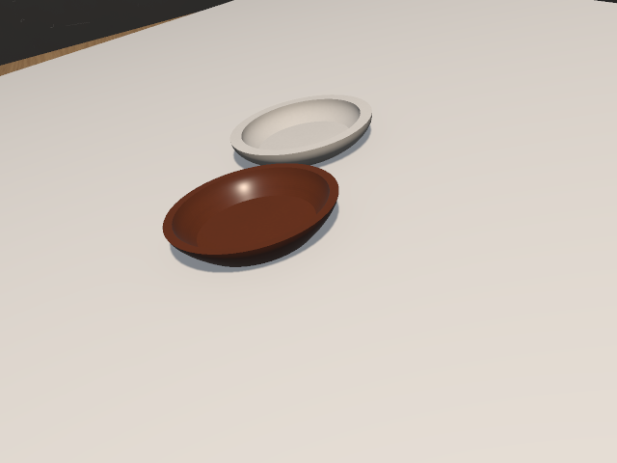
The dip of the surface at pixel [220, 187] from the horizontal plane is 59°.
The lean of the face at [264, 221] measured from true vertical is 90°.
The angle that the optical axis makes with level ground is 29°.
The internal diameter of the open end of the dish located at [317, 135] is 4.3 cm.
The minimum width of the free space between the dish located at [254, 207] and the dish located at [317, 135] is 0.7 cm.
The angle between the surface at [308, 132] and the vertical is 90°.
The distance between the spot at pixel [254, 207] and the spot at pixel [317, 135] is 5.1 cm.
